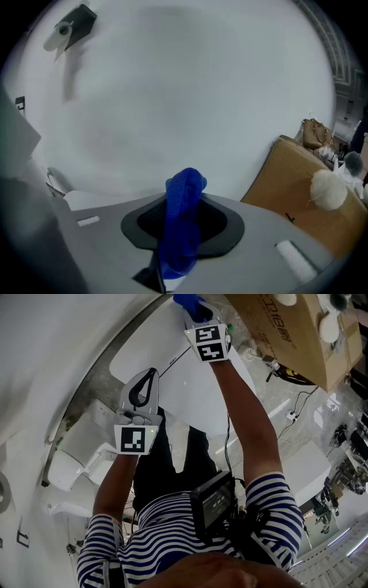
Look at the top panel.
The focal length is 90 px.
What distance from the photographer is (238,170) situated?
0.341 meters

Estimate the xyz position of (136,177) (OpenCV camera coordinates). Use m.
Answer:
(-0.192, 0.120, 0.313)

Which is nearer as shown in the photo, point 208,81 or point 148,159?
point 208,81

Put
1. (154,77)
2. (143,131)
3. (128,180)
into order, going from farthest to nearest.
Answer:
(128,180) > (143,131) > (154,77)

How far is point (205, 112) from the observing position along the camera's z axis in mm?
240

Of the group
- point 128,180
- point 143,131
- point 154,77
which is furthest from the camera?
point 128,180

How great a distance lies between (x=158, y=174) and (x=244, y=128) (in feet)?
1.172

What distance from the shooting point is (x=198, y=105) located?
23.1 cm

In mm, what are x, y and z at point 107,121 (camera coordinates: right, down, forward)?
(-254, -85, 222)

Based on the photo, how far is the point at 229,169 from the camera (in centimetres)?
33.4

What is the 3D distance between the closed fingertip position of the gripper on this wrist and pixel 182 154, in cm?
18.5

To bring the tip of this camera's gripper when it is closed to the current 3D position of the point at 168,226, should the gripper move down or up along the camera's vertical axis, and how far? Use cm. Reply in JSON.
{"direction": "down", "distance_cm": 3.0}

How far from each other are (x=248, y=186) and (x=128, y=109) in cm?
64.9

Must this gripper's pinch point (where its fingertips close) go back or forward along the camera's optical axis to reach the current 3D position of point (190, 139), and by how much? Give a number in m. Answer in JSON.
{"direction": "forward", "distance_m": 0.163}

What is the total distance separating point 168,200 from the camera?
0.265 feet

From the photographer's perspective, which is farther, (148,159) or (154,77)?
(148,159)

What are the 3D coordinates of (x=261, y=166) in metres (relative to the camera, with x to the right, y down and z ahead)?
(0.385, 0.095, 0.346)

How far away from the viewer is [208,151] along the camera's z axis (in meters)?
0.292

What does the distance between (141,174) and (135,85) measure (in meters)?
0.303

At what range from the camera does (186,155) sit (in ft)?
0.956

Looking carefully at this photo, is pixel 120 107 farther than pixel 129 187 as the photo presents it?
No

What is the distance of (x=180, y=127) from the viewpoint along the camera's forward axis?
254 mm

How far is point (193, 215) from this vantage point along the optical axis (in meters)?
0.083

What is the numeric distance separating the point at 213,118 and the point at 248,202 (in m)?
0.515

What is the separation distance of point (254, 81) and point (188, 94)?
0.236 meters

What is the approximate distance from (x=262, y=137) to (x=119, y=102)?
524mm

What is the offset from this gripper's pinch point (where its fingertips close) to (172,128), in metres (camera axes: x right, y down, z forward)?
(-0.031, -0.108, 0.146)
